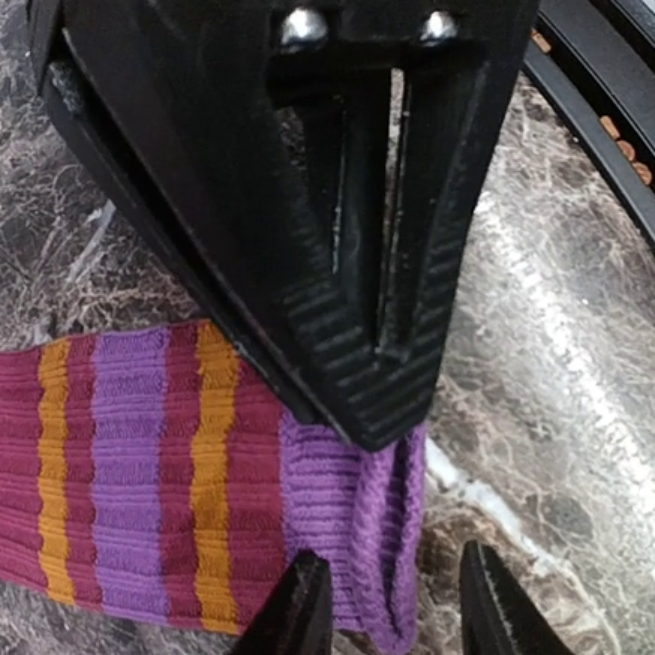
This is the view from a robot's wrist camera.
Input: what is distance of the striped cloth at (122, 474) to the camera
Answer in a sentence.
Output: The camera sees the striped cloth at a depth of 0.117 meters.
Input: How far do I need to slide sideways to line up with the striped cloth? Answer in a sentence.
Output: Measured left/right from the fingertips, the striped cloth sits 0.071 meters left.
